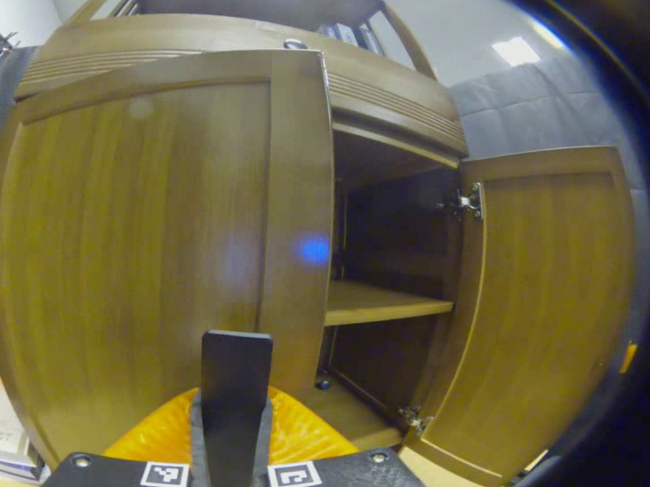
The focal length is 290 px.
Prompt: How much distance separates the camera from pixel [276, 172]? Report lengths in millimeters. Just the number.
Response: 150

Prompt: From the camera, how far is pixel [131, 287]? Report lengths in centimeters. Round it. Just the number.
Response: 13

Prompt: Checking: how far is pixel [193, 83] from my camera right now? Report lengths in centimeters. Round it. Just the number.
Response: 14

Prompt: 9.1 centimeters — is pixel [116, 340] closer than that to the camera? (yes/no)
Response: no

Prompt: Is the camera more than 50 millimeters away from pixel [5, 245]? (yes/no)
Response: yes

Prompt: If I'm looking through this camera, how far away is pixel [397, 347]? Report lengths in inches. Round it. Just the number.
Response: 20

